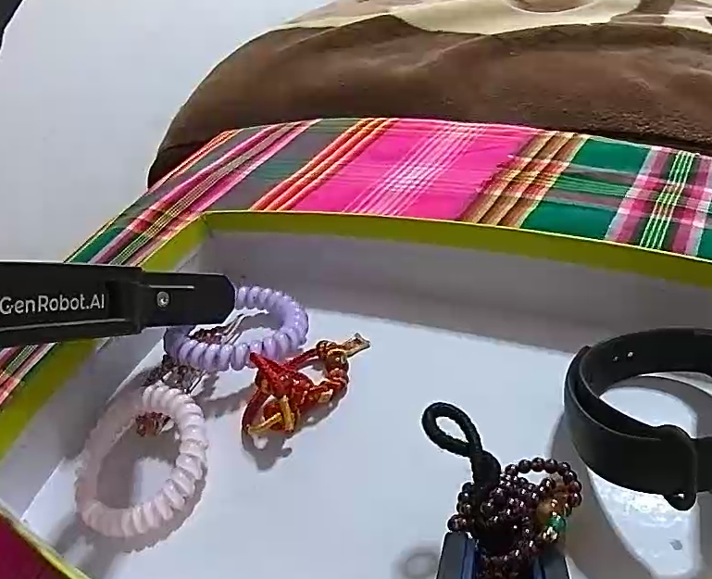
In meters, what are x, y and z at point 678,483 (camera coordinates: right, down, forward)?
(0.068, 0.040, 0.102)

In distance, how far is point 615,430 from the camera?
114 millimetres

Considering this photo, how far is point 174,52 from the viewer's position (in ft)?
4.958

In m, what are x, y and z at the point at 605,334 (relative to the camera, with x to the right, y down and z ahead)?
(0.081, 0.013, 0.172)

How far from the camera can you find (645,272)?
0.160m

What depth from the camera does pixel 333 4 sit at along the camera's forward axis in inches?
37.78

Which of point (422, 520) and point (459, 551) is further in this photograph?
point (422, 520)

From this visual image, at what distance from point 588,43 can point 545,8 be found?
0.672 feet

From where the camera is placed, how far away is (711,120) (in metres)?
0.495

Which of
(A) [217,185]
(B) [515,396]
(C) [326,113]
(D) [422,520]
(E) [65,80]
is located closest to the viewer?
(D) [422,520]

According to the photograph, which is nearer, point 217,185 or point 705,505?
point 705,505

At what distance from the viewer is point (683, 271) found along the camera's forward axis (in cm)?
15.3

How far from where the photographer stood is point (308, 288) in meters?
0.234

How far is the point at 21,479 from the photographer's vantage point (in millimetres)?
181

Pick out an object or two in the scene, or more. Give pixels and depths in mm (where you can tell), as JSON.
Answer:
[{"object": "black wristband", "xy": [668, 408], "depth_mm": 146}, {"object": "pink spiral band", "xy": [140, 463]}, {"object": "dark bead bracelet", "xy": [519, 500]}, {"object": "red knotted charm", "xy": [297, 384], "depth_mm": 178}, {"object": "lilac spiral band", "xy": [286, 320]}]

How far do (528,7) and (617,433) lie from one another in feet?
2.809

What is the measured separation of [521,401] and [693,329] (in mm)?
57

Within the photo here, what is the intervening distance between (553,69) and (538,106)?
2.66 inches
